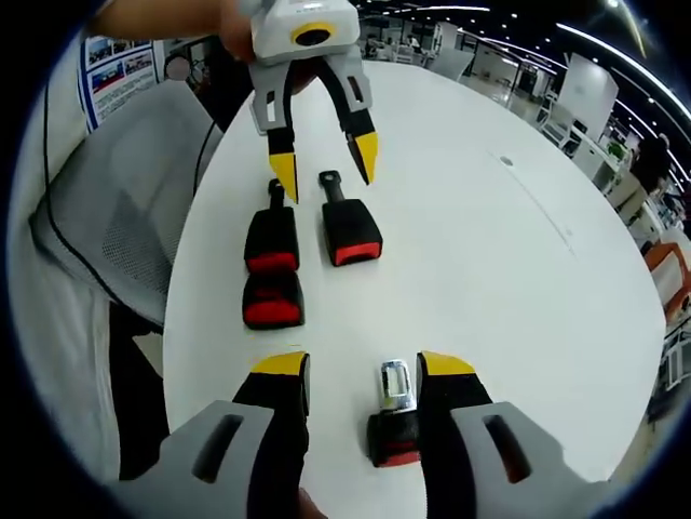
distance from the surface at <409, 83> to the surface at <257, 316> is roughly 894 mm
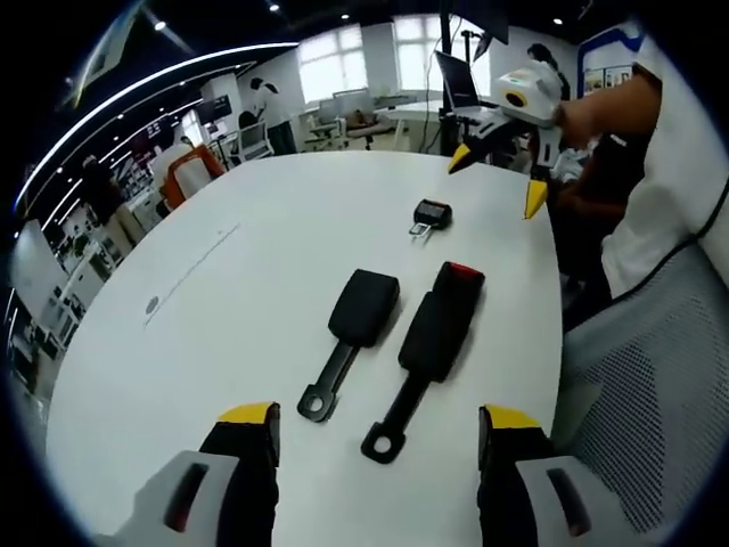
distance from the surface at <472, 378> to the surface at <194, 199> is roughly 943 mm
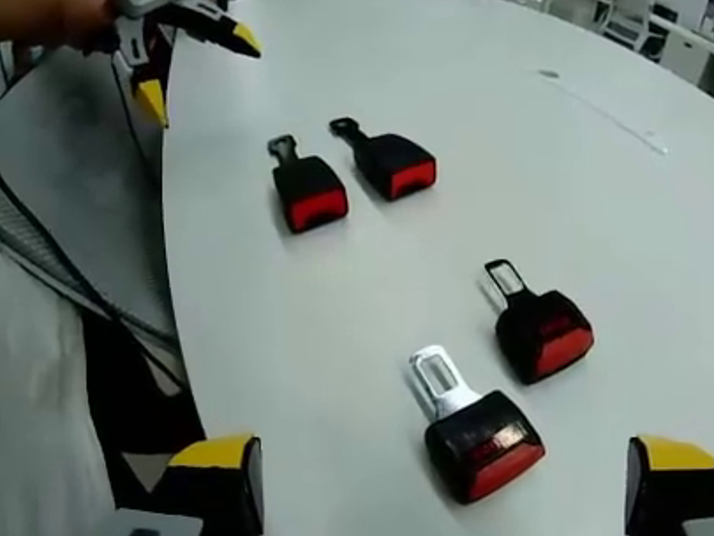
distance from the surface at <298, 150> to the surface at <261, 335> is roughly 228 mm
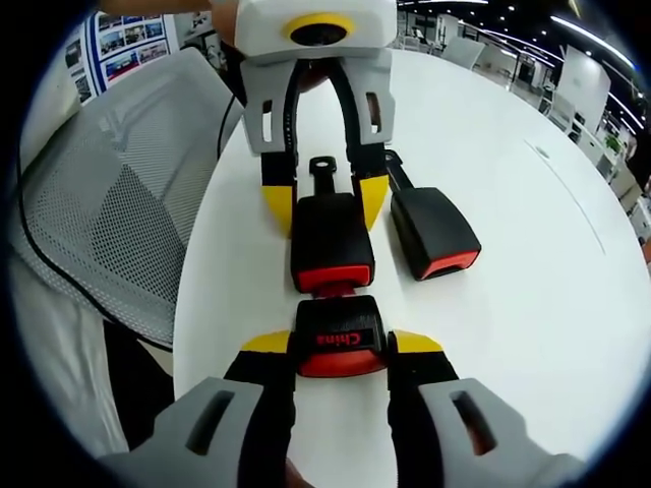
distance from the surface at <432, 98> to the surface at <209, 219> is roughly 446 mm
